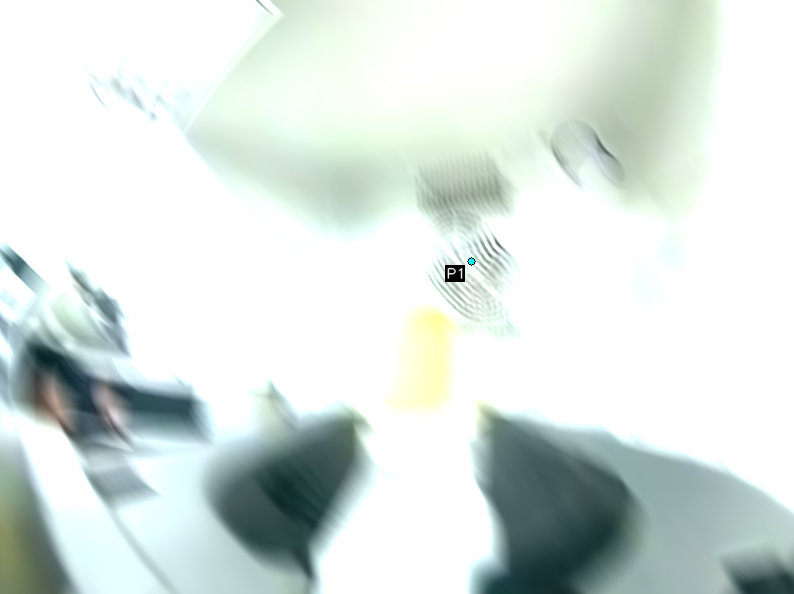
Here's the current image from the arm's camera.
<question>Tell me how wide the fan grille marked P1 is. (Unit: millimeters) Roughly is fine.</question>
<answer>82</answer>
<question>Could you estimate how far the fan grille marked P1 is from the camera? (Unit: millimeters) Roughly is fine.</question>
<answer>254</answer>
